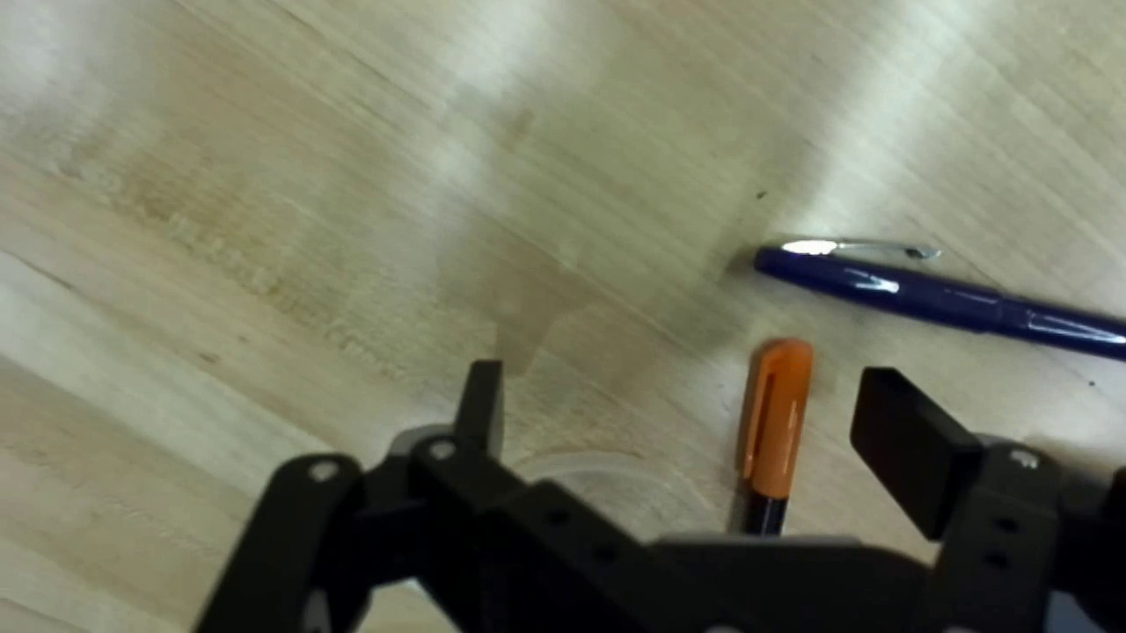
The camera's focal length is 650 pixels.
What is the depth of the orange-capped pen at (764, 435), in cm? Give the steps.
True span ≈ 1.6 cm
Opposite edges: (738, 432), (799, 441)
Apparent span = √((799 - 738)² + (441 - 432)²) = 62 px
Distance = focal length × true span / apparent span = 650 × 1.6 / 62 = 16.8 cm
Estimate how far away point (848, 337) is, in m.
0.17
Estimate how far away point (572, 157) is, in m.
0.16
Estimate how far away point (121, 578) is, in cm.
19.1
